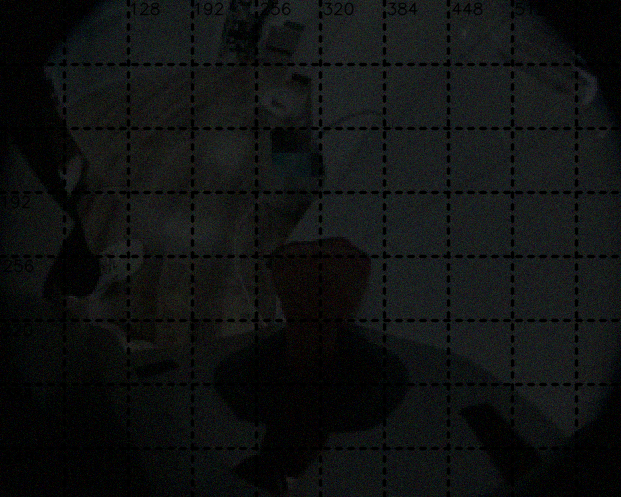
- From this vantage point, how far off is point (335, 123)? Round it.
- 40 centimeters.
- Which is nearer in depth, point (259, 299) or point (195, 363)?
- Point (195, 363).
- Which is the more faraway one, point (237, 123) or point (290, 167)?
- Point (237, 123).
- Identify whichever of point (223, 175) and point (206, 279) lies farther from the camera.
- Point (223, 175).
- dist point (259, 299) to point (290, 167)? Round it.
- 40 centimeters.
